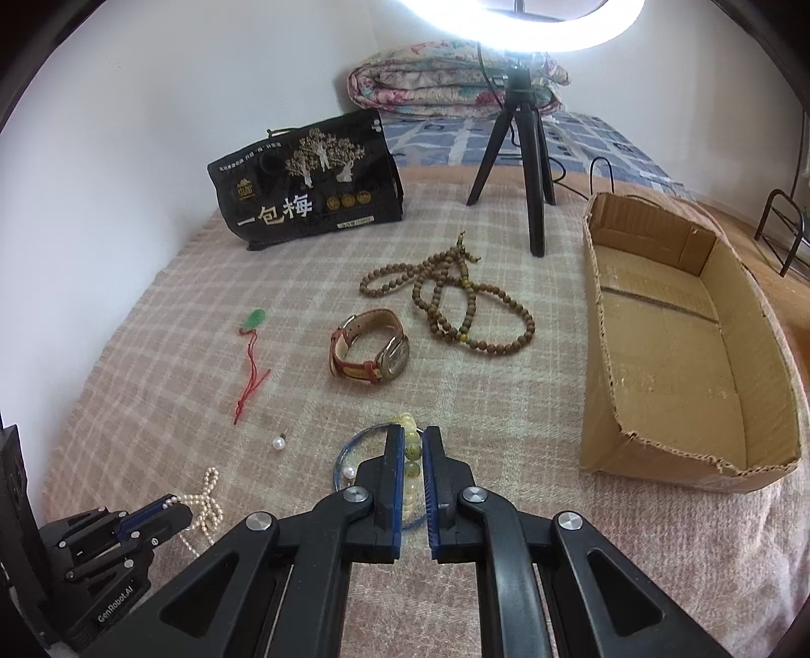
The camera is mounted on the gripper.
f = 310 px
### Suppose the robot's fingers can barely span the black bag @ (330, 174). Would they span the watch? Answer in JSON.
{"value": "yes"}

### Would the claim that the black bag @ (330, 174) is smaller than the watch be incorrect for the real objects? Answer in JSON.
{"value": "yes"}

